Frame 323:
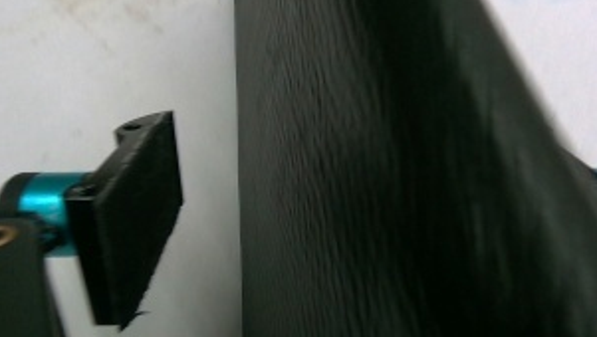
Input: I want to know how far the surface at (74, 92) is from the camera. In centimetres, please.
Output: The depth is 16.7 centimeters.
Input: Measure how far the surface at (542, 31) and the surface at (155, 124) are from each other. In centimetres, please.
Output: Just about 17.1 centimeters.
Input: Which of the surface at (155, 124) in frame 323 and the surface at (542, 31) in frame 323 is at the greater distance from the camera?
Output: The surface at (542, 31) in frame 323 is farther.
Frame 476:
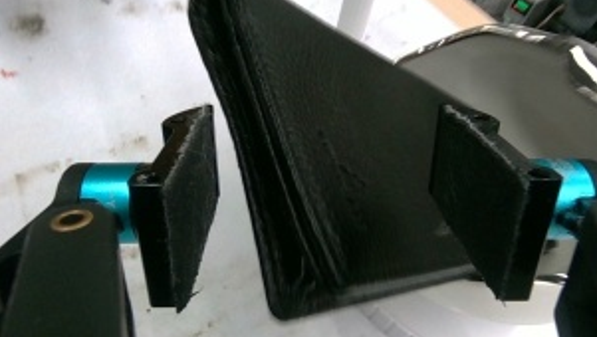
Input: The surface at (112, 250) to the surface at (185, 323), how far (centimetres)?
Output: My estimate is 15.7 centimeters.
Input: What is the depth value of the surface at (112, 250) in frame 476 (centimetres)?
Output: The camera is 6.3 centimeters from the surface at (112, 250) in frame 476.
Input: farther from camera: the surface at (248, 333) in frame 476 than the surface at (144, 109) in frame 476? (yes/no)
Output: no
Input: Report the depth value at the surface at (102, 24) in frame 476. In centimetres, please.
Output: It's 33.1 centimeters away.
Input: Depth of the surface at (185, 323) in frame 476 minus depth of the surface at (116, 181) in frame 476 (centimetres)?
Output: 12.5 centimeters farther.
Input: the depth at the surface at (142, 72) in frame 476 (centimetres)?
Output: Estimated at 30.5 centimeters.
